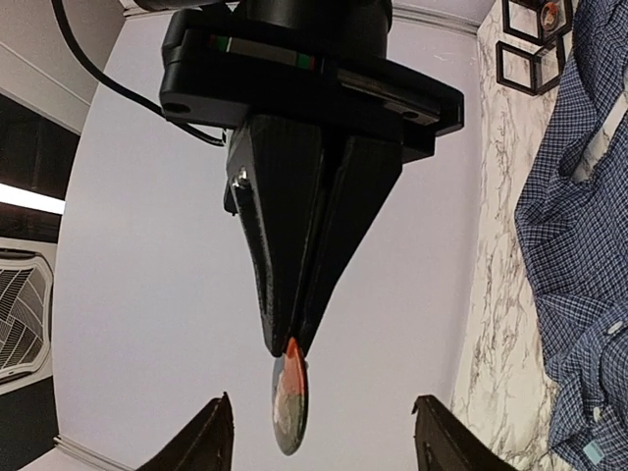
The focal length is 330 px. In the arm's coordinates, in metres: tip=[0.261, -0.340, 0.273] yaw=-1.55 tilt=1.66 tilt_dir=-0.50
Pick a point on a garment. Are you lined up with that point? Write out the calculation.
Garment: at (572, 220)
Spot straight below the gripper: (323, 414)
Error right in the image ~ 0.142 m
Error up in the image ~ 0.203 m
Image right, in the arm's axes = (cos(yaw), sin(yaw)) = (cos(-1.55), sin(-1.55)) = (0.021, -1.000)
Image up, in the arm's axes = (-sin(yaw), cos(yaw)) = (1.000, 0.021)
Move = error right * image right + error up * image up = 0.142 * (0.021, -1.000) + 0.203 * (1.000, 0.021) = (0.206, -0.138) m
Target = tip + move = (0.261, -0.340) + (0.206, -0.138) = (0.467, -0.478) m
Distance to move = sqrt(0.206**2 + (-0.138)**2) = 0.248 m
Lined up (within 0.02 m)? 0.248 >= 0.02, so no
